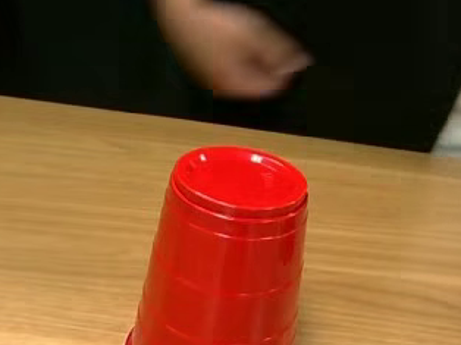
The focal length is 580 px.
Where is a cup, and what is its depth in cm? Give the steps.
Pixel: (210, 341)
Endpoints: (145, 280), (298, 290)
Span in pixels = sqrt((298 - 145)**2 + (290 - 280)**2) = 153 px
True span ~ 7.1 cm
Depth = focal length * true span / span in pixels = 580 * 7.1 / 153 = 26.9 cm
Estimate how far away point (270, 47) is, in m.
0.580
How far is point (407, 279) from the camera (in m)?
0.406
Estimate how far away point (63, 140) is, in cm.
51.9
